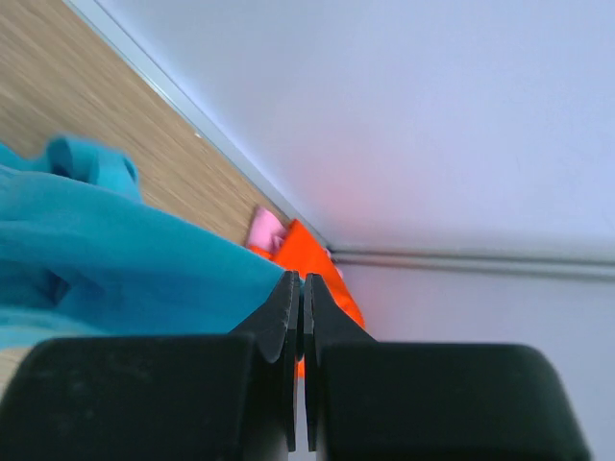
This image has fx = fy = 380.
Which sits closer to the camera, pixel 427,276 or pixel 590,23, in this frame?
pixel 590,23
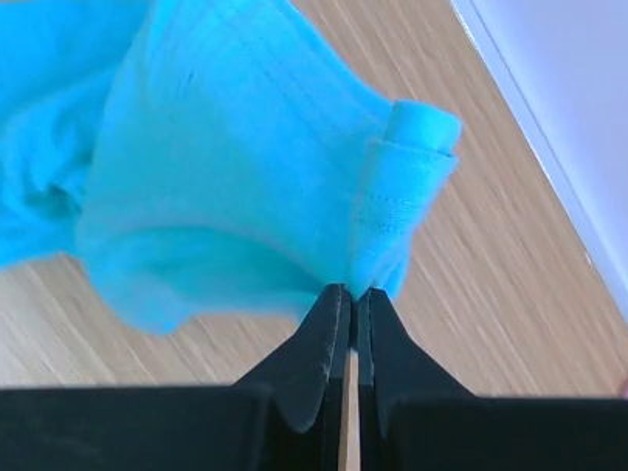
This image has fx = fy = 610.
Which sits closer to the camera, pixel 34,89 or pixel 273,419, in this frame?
pixel 273,419
